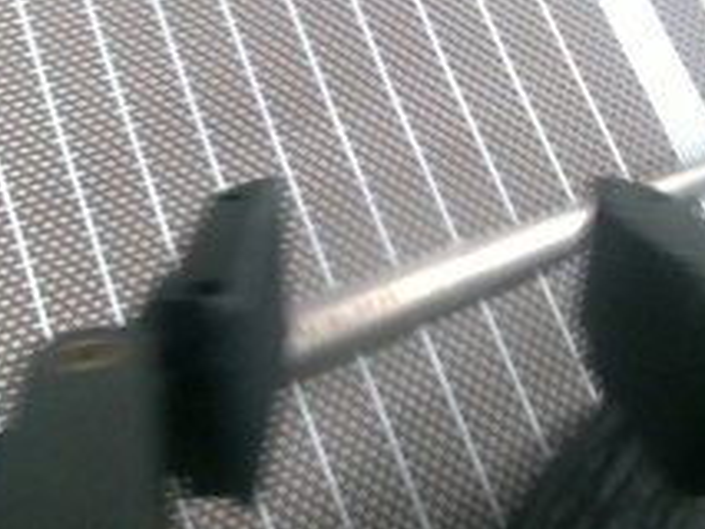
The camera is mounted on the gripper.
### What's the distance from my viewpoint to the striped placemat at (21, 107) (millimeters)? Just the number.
145

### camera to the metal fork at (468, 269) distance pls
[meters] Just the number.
0.139

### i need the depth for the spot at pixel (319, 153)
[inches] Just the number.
5.7

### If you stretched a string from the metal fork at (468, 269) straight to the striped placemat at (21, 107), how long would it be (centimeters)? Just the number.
9.3

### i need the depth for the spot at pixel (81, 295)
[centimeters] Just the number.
13.4

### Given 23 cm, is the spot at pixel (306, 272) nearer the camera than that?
yes

